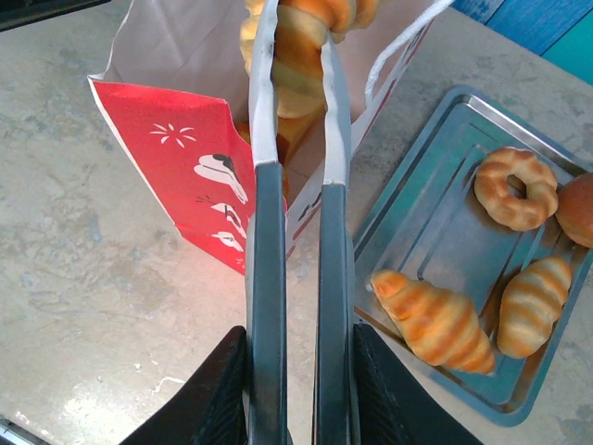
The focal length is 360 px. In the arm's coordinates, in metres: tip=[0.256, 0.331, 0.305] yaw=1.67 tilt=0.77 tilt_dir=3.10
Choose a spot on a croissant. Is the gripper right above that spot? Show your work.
Croissant: pixel (435, 320)
Where the gripper would land: (302, 344)
Gap right in the picture ≈ 0.167 m
Gap up in the picture ≈ 0.010 m
Picture right, in the arm's axes = (cos(yaw), sin(yaw)) = (cos(1.67), sin(1.67)) = (-0.099, 0.995)
Picture up, in the arm's axes = (-sin(yaw), cos(yaw)) = (-0.995, -0.099)
Move = gap right * picture right + gap up * picture up = 0.167 * (-0.099, 0.995) + 0.010 * (-0.995, -0.099) = (-0.026, 0.165) m
Target = tip + move = (0.256, 0.331) + (-0.026, 0.165) = (0.230, 0.496) m
Distance to move = sqrt((-0.026)^2 + 0.165^2) = 0.167 m
Lined up (within 0.02 m)? 0.167 >= 0.02, so no
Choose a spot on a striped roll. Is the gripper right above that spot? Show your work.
Striped roll: pixel (530, 307)
Where the gripper would land: (302, 344)
Gap right in the picture ≈ 0.283 m
Gap up in the picture ≈ 0.022 m
Picture right, in the arm's axes = (cos(yaw), sin(yaw)) = (cos(1.67), sin(1.67)) = (-0.099, 0.995)
Picture up, in the arm's axes = (-sin(yaw), cos(yaw)) = (-0.995, -0.099)
Move = gap right * picture right + gap up * picture up = 0.283 * (-0.099, 0.995) + 0.022 * (-0.995, -0.099) = (-0.050, 0.279) m
Target = tip + move = (0.256, 0.331) + (-0.050, 0.279) = (0.206, 0.610) m
Distance to move = sqrt((-0.050)^2 + 0.279^2) = 0.283 m
Lined up (within 0.02 m)? 0.283 >= 0.02, so no
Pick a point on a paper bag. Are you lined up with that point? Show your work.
Paper bag: pixel (177, 158)
Where the gripper would land: (302, 344)
Gap right in the picture ≈ -0.051 m
Gap up in the picture ≈ 0.082 m
Picture right, in the arm's axes = (cos(yaw), sin(yaw)) = (cos(1.67), sin(1.67)) = (-0.099, 0.995)
Picture up, in the arm's axes = (-sin(yaw), cos(yaw)) = (-0.995, -0.099)
Move = gap right * picture right + gap up * picture up = -0.051 * (-0.099, 0.995) + 0.082 * (-0.995, -0.099) = (-0.077, -0.059) m
Target = tip + move = (0.256, 0.331) + (-0.077, -0.059) = (0.179, 0.272) m
Distance to move = sqrt((-0.077)^2 + (-0.059)^2) = 0.097 m
Lined up (within 0.02 m)? 0.097 >= 0.02, so no
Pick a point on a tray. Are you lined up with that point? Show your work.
Tray: pixel (417, 223)
Where the gripper would land: (302, 344)
Gap right in the picture ≈ 0.178 m
Gap up in the picture ≈ 0.121 m
Picture right, in the arm's axes = (cos(yaw), sin(yaw)) = (cos(1.67), sin(1.67)) = (-0.099, 0.995)
Picture up, in the arm's axes = (-sin(yaw), cos(yaw)) = (-0.995, -0.099)
Move = gap right * picture right + gap up * picture up = 0.178 * (-0.099, 0.995) + 0.121 * (-0.995, -0.099) = (-0.138, 0.165) m
Target = tip + move = (0.256, 0.331) + (-0.138, 0.165) = (0.118, 0.496) m
Distance to move = sqrt((-0.138)^2 + 0.165^2) = 0.215 m
Lined up (within 0.02 m)? 0.215 >= 0.02, so no
